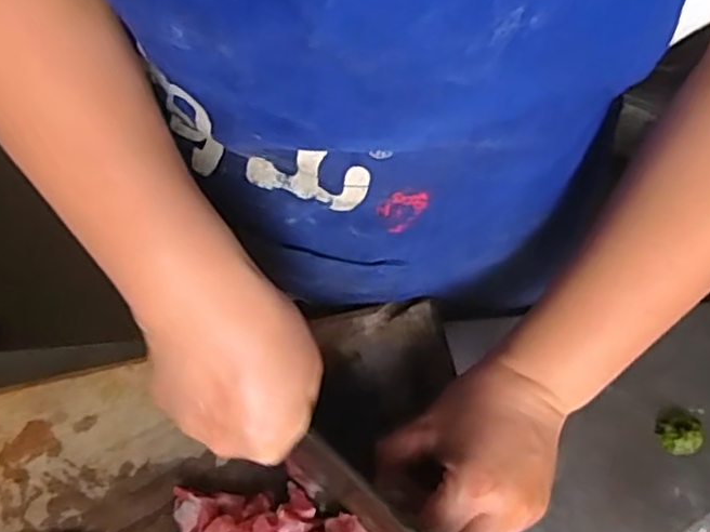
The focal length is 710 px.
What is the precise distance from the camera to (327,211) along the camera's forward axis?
1.294 ft

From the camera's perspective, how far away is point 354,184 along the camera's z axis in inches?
14.29

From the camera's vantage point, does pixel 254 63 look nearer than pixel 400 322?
Yes

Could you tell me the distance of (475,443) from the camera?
37.7cm

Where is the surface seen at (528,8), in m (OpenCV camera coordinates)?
(0.044, -0.066, 0.185)

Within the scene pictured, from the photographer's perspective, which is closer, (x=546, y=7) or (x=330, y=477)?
(x=546, y=7)

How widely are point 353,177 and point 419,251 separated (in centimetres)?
7.1

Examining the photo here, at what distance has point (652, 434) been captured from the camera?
484 mm

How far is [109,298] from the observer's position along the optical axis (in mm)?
1364

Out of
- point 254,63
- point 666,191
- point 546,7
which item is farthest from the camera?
point 666,191

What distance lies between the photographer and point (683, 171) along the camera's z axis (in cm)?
35.8

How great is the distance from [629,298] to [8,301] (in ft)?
3.945

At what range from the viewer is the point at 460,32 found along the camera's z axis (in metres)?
0.188

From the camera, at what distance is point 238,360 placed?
0.328m

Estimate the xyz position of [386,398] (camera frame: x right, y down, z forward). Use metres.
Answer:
(0.020, 0.087, 0.459)

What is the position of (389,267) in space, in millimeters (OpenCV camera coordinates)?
(20, 1, 419)

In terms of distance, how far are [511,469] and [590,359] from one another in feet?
0.251

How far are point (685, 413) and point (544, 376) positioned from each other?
0.150 m

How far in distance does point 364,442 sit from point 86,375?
0.187 meters

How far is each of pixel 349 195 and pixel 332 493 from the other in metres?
0.186

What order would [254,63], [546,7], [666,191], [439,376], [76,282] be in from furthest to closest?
[76,282] → [439,376] → [666,191] → [254,63] → [546,7]

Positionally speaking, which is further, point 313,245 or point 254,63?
point 313,245

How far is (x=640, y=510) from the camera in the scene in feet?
1.535
